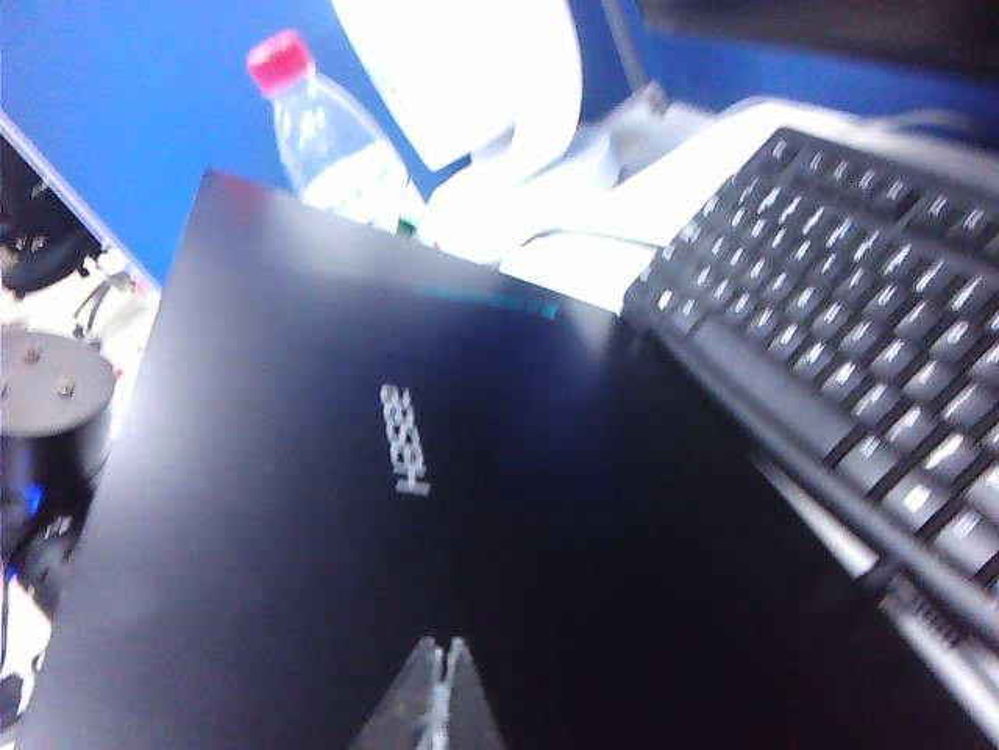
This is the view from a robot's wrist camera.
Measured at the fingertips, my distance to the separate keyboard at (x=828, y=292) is 301 mm.
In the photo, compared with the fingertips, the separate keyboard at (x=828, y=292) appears higher.
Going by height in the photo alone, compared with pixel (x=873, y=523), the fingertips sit lower.
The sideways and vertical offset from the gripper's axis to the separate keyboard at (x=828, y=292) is 156 mm right and 63 mm down.
